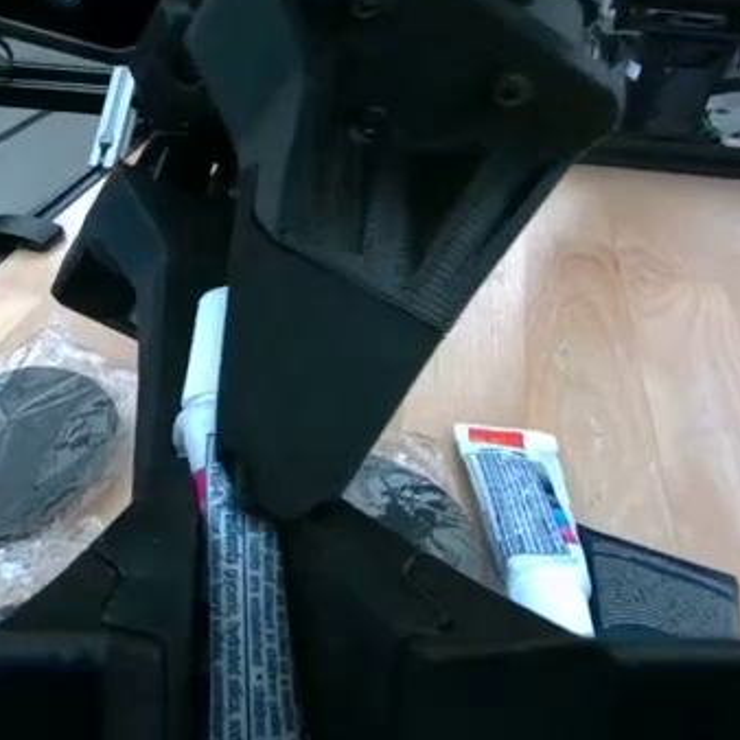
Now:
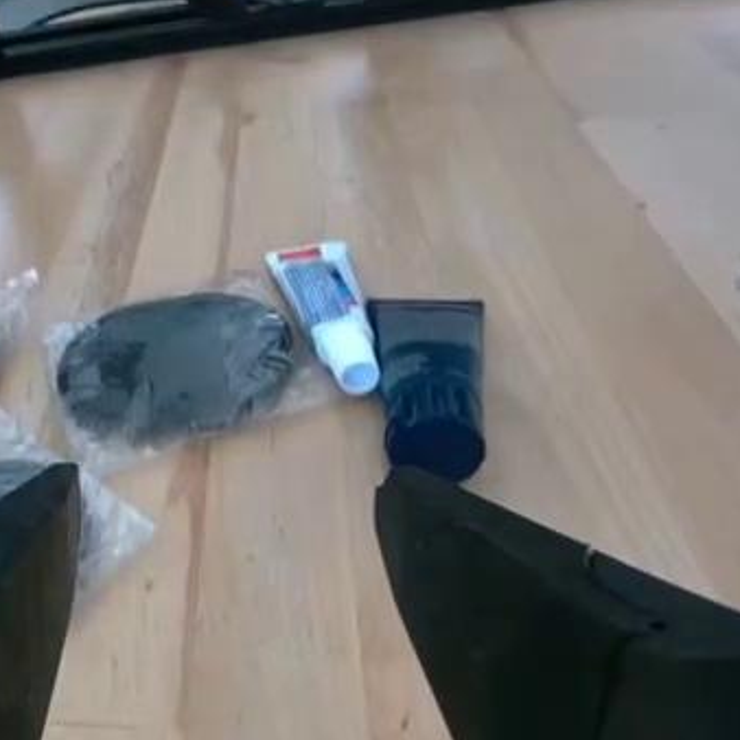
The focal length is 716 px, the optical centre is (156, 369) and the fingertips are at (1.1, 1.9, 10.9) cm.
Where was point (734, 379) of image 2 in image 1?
out of view
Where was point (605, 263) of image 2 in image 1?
out of view
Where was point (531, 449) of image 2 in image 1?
out of view
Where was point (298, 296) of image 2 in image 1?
[494, 500]
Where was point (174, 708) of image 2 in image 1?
out of view
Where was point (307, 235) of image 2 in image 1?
[506, 411]
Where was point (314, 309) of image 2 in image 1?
[516, 528]
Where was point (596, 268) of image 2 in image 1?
out of view
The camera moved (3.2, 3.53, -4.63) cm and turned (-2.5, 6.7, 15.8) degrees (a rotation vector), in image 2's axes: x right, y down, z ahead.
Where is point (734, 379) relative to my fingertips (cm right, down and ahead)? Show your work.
Match in image 1: out of view, so can't triangulate
Depth ~ 24.3 cm
Right of the camera ~ 19.9 cm
Down from the camera ~ 0.3 cm
Offset = (right, down, depth) - fingertips = (19.9, 0.3, 24.3) - (1.1, 1.9, 10.9) = (18.8, -1.6, 13.4) cm
If I closed now, would that point be between the fingertips? no
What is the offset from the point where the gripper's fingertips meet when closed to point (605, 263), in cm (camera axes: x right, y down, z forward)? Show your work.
Match in image 1: out of view, so can't triangulate
Depth ~ 30.0 cm
Right of the camera ~ 19.0 cm
Down from the camera ~ -4.5 cm
Offset = (right, down, depth) - fingertips = (19.0, -4.5, 30.0) - (1.1, 1.9, 10.9) = (17.9, -6.4, 19.1) cm
If I closed now, would that point be between the fingertips? no
